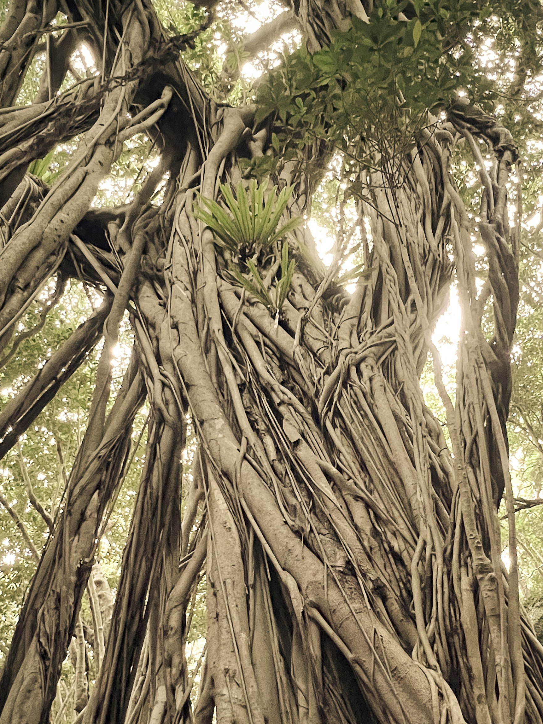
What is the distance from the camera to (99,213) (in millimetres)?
2500

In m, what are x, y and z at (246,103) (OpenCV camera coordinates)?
(-0.08, -0.88, 2.83)

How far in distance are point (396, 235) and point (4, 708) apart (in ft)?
5.34

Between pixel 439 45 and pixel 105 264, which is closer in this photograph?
pixel 439 45

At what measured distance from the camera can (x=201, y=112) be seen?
267cm

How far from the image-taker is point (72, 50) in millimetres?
2829

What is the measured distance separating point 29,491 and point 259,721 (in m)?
2.96

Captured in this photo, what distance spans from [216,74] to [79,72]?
68 cm

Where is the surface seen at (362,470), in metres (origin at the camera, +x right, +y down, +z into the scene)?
(0.21, 0.26, 1.57)

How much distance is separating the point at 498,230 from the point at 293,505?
1.06m

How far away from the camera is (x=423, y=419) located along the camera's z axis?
1.74m

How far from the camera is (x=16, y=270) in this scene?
1866 mm

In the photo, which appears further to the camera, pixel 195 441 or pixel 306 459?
pixel 195 441

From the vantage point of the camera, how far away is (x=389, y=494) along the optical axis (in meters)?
1.51

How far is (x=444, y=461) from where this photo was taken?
5.25ft

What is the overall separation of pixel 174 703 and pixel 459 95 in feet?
7.09

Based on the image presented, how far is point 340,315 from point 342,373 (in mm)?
382

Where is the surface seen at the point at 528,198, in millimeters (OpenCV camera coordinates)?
(1167, -686, 3359)

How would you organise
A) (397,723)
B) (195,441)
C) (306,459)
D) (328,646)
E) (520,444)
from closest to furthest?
1. (397,723)
2. (328,646)
3. (306,459)
4. (195,441)
5. (520,444)

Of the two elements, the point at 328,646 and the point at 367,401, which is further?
the point at 367,401

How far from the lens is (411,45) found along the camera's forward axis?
1.76 m

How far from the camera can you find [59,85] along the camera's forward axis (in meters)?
2.92

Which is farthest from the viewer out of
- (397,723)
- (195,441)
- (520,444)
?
(520,444)
